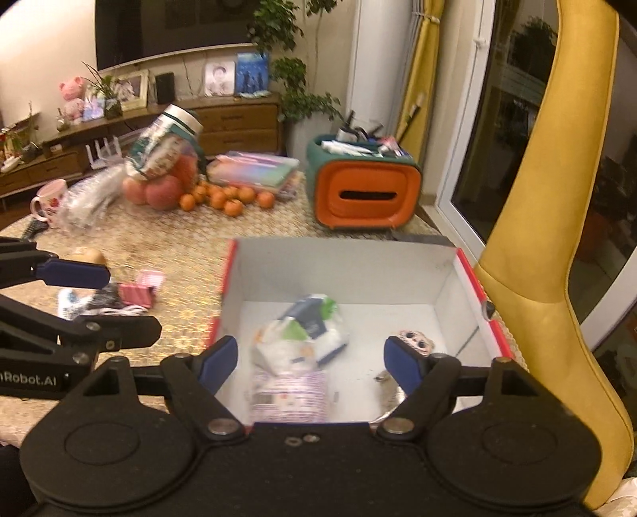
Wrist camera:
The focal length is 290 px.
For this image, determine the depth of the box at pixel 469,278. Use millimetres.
304 millimetres

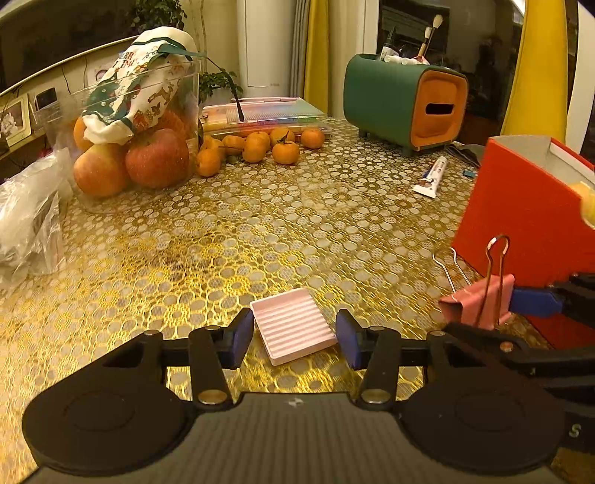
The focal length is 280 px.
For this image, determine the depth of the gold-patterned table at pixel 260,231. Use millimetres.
243 millimetres

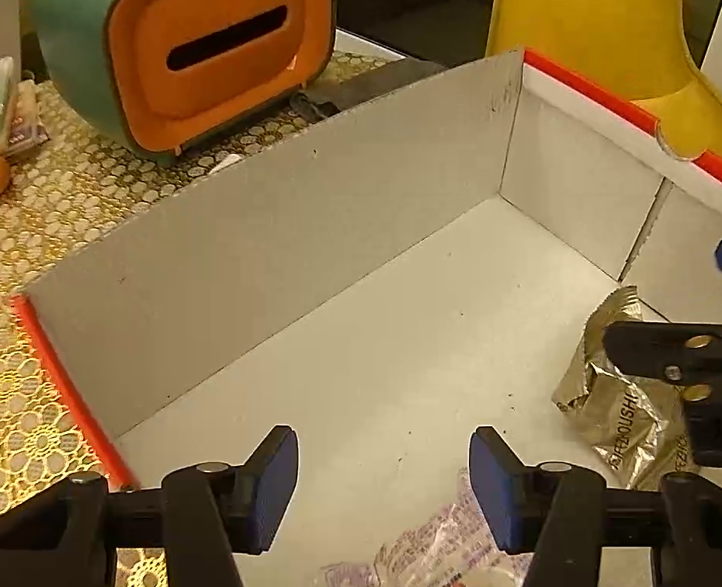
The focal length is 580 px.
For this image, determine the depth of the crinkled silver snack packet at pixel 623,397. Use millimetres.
220 millimetres

